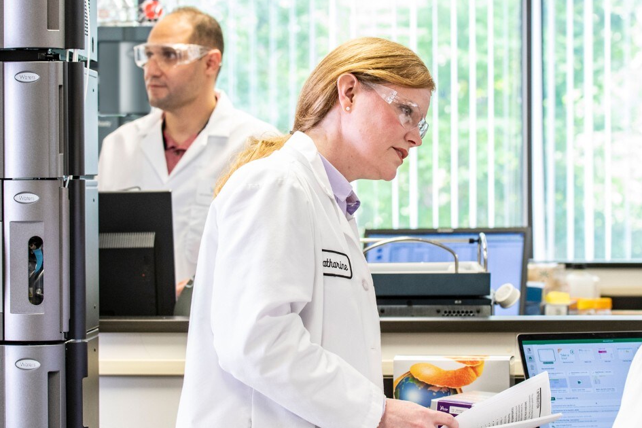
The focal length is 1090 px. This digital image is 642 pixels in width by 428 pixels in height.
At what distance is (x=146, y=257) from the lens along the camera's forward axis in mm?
2453

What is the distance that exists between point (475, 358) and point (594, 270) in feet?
11.3

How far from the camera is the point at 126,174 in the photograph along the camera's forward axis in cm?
357

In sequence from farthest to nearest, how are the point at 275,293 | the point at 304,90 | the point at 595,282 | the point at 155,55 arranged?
the point at 595,282 → the point at 155,55 → the point at 304,90 → the point at 275,293

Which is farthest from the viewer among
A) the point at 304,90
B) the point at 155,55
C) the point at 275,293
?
the point at 155,55

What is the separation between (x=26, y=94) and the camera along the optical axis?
1.74 metres

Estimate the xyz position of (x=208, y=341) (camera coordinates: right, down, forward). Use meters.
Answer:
(-0.17, 0.19, 1.67)

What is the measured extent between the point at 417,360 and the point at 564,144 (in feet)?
12.1

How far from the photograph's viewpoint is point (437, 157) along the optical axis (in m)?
5.58

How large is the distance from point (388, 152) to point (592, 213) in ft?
13.1

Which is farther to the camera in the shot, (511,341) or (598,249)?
(598,249)

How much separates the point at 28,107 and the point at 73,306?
338mm

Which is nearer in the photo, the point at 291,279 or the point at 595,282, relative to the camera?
the point at 291,279

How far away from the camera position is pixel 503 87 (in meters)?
5.57

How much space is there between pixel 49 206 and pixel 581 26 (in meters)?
4.24

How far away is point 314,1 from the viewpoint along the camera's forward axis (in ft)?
18.3

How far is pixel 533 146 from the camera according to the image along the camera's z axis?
555cm

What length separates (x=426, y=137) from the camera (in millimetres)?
5682

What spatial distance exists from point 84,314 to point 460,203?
12.9ft

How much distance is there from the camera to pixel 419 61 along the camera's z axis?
1.79 metres

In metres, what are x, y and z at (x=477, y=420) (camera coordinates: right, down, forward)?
(0.25, 0.32, 1.71)

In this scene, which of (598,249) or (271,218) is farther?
(598,249)

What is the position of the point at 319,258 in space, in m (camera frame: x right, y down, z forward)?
(0.00, 0.07, 1.65)
